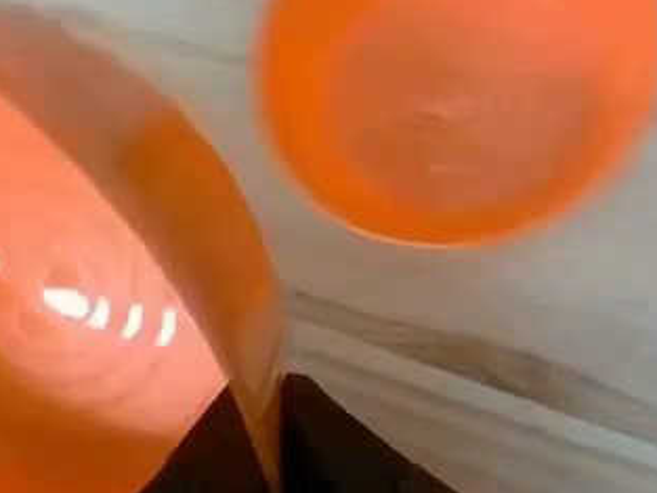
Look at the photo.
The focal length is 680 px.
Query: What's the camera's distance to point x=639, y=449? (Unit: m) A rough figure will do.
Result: 0.24 meters
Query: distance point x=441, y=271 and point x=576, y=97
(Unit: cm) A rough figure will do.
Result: 7 centimeters
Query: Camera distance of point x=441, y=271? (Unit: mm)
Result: 263 millimeters
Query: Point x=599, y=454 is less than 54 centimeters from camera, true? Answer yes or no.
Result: yes
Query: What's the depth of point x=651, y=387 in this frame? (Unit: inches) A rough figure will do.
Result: 10 inches
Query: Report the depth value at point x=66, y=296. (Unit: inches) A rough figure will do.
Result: 5 inches
